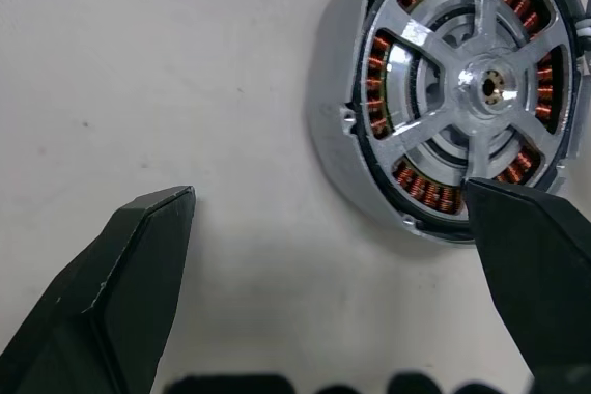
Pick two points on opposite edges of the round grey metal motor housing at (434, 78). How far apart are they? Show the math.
Real size ≈ 8.6 cm
Edge pixels: (311, 73), (577, 84)
Apparent size = sqrt((577 - 311)^2 + (84 - 73)^2) = 266 px
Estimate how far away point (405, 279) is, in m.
0.143
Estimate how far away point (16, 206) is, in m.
0.097
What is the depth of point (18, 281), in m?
0.098
